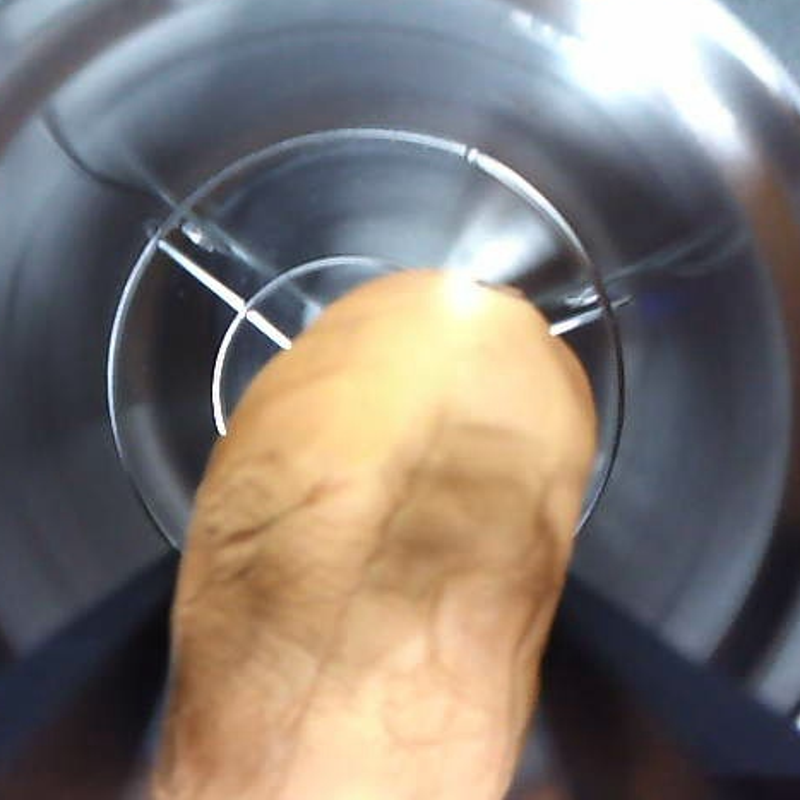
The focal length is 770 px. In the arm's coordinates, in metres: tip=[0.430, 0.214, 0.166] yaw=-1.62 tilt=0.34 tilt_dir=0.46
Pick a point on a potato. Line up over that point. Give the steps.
Potato: pixel (377, 561)
Where the gripper would land: (353, 571)
Gap right in the picture ≈ 0.008 m
Gap up in the picture ≈ 0.015 m
Picture right, in the arm's axes = (cos(yaw), sin(yaw)) = (cos(-1.62), sin(-1.62)) = (-0.049, -0.999)
Picture up, in the arm's axes = (-sin(yaw), cos(yaw)) = (0.999, -0.049)
Move = gap right * picture right + gap up * picture up = 0.008 * (-0.049, -0.999) + 0.015 * (0.999, -0.049) = (0.015, -0.009) m
Goal = tip + move = (0.430, 0.214) + (0.015, -0.009) = (0.445, 0.205) m
Length of the move = sqrt(0.015^2 + (-0.009)^2) = 0.017 m
Already lined up (within 0.02 m)? 0.017 < 0.02, so yes
